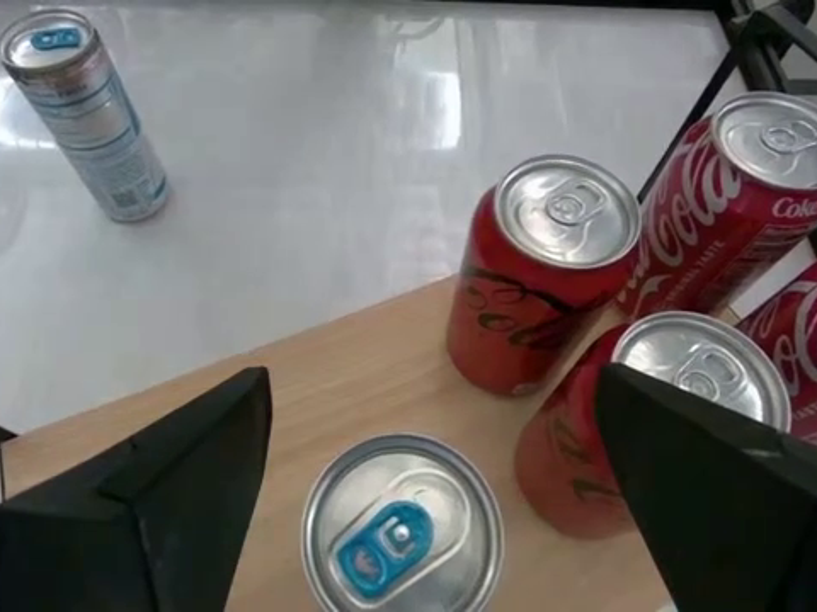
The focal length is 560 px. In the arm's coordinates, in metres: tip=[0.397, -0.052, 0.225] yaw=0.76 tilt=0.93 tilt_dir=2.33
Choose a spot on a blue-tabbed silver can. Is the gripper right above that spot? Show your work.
Blue-tabbed silver can: at (402, 524)
Spot straight below the gripper: (418, 468)
Error right in the image: about -0.004 m
Error up in the image: about -0.014 m
Image right, in the arm's axes = (cos(yaw), sin(yaw)) = (cos(0.76), sin(0.76)) = (0.725, 0.689)
Image up, in the arm's axes = (-sin(yaw), cos(yaw)) = (-0.689, 0.725)
Move = error right * image right + error up * image up = -0.004 * (0.725, 0.689) + (-0.014) * (-0.689, 0.725) = (0.007, -0.013) m
New position = tip + move = (0.397, -0.052) + (0.007, -0.013) = (0.404, -0.065) m
Length of the move = sqrt(0.007^2 + (-0.013)^2) = 0.015 m
Lined up (within 0.02 m)? 0.015 < 0.02, so yes
